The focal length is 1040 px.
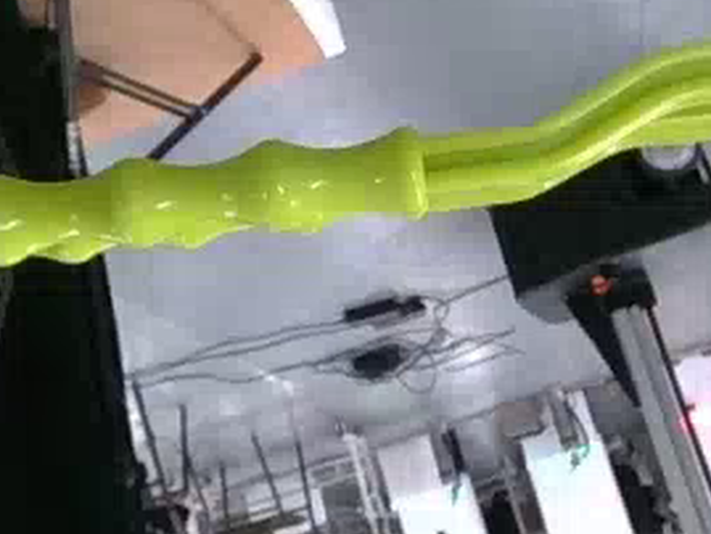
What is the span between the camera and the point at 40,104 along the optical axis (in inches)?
49.22

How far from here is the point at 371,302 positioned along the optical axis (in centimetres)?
357.2

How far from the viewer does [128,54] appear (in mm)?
1588

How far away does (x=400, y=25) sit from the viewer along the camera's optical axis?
6.489 feet

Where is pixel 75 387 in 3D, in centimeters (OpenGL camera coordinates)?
(-33.6, -14.4, -125.1)

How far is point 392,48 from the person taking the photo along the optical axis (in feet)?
6.739

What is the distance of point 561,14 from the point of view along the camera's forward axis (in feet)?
6.768

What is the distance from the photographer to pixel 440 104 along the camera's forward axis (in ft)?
7.602

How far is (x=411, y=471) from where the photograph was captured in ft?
20.111

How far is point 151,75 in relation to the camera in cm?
165.8
